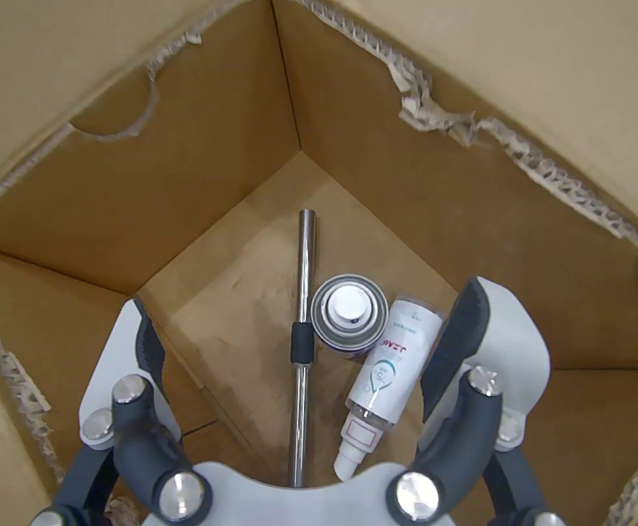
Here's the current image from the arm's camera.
Input: the metal rod @ [304, 290] further than 10cm from cam
(Y/N)
Output: Y.
Input: the upright spray can @ [349, 314] further than 10cm from cam
(Y/N)
Output: Y.
Input: the white bottle @ [387, 362] further than 45cm from cam
(Y/N)
Output: N.
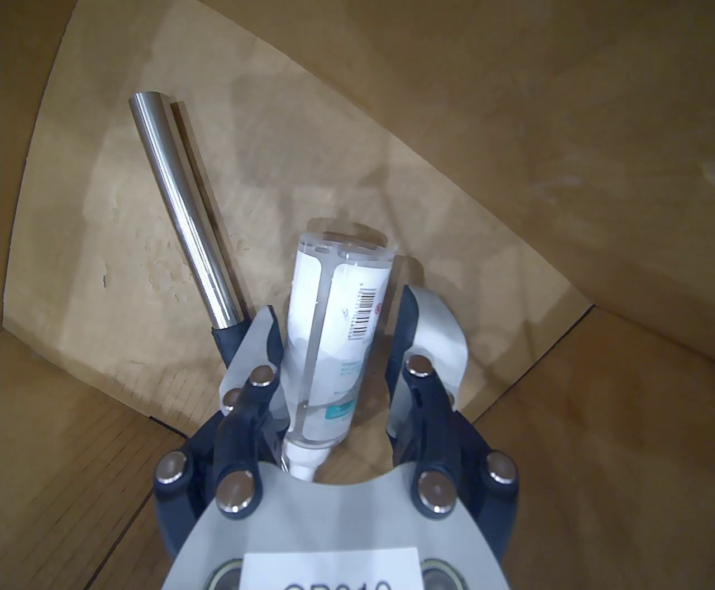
Input: the shiny metal tube @ [182, 207] further than 5cm from cam
(Y/N)
Output: Y.
Input: the surface at [158, 380] further than 30cm from cam
(Y/N)
Output: N.
Input: the surface at [94, 381] further than 10cm from cam
(Y/N)
Output: Y.
